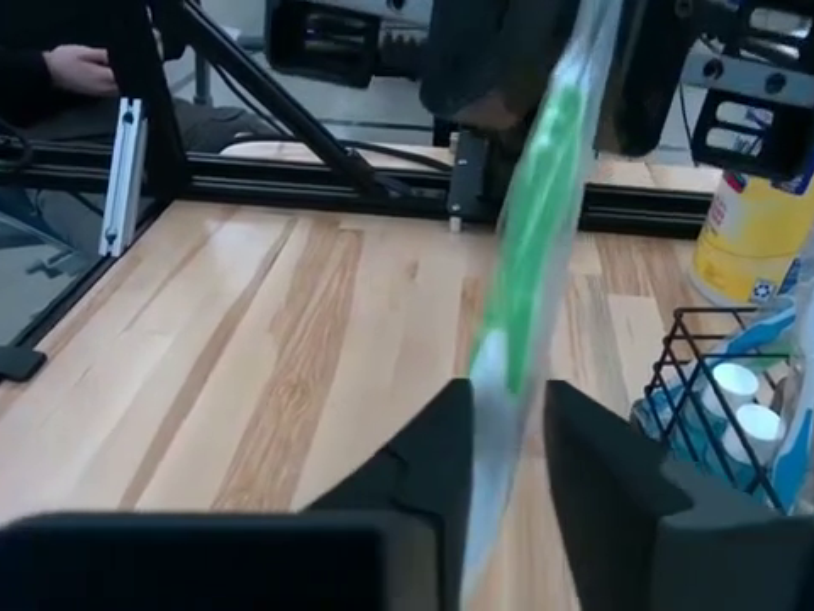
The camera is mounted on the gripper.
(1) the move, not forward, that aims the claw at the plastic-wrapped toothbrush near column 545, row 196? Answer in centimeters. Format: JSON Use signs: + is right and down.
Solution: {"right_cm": 0.7, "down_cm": -3.9}
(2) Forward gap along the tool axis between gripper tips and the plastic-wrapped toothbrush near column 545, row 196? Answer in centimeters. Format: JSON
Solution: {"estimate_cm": 1.1}
